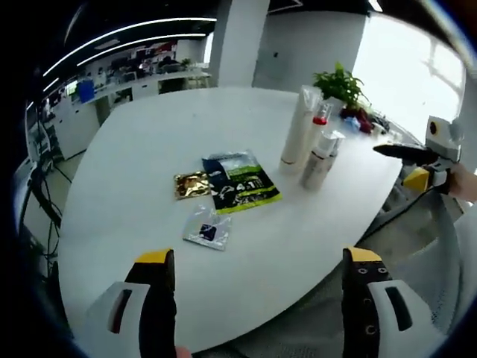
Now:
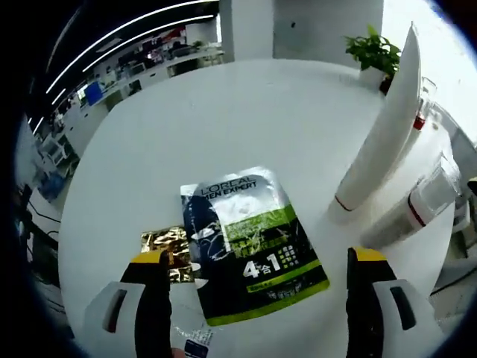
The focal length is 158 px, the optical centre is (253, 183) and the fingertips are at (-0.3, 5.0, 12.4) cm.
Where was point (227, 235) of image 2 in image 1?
[228, 174]
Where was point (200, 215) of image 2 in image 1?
[213, 166]
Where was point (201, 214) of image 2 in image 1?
[213, 166]
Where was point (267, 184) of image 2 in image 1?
[247, 156]
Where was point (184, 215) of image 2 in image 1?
[204, 167]
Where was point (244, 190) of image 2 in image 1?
[236, 158]
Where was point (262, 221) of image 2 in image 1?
[245, 169]
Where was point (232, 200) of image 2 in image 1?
[230, 161]
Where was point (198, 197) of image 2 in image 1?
[211, 159]
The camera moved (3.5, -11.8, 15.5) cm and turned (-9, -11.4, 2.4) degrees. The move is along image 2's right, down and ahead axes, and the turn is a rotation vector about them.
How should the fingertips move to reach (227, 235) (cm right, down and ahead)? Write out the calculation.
In image 1: (228, 174)
Lens distortion: small
With the camera's turn undone = (228, 174) rotated by (9, 11.4, -2.4) degrees = (259, 149)
Parallax in y = 149 - 235 = -86 px
Pixels from centre = 149 - 183 = -34 px
Depth = (focal length * move down - pixels from centre * move ahead) / parallax = (158 * (-11.8) - (-34) * 15.5) / (-86) = (-1864.4 - (-527)) / (-86) = -1337.4 / (-86) = 15.6 cm
Right of the camera: about -2.7 cm
Down from the camera: about 5.3 cm
From the fingertips = (right, down, depth) - fingertips = (-2.7, 5.3, 15.6) - (-0.3, 5.0, 12.4) = (-2.4, 0.3, 3.2) cm
Between the fingers? no
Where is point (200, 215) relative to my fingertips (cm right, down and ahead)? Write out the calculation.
In image 1: (213, 166)
Lens distortion: small
With the camera's turn undone = (213, 166) rotated by (9, 11.4, -2.4) degrees = (243, 142)
Parallax in y = 142 - 215 = -73 px
Pixels from centre = 142 - 183 = -41 px
Depth = (focal length * move down - pixels from centre * move ahead) / parallax = (158 * (-11.8) - (-41) * 15.5) / (-73) = (-1864.4 - (-635.5)) / (-73) = -1228.9 / (-73) = 16.8 cm
Right of the camera: about -5.9 cm
Down from the camera: about 3.6 cm
From the fingertips = (right, down, depth) - fingertips = (-5.9, 3.6, 16.8) - (-0.3, 5.0, 12.4) = (-5.6, -1.4, 4.4) cm
Between the fingers? no
